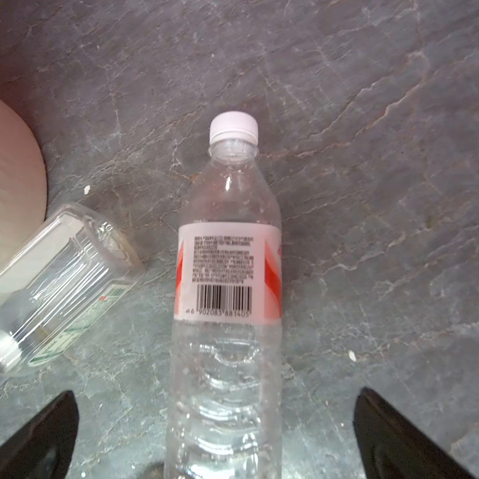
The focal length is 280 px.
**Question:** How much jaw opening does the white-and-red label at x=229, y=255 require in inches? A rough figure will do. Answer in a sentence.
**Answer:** The estimated width of the white-and-red label at x=229, y=255 is 2 inches.

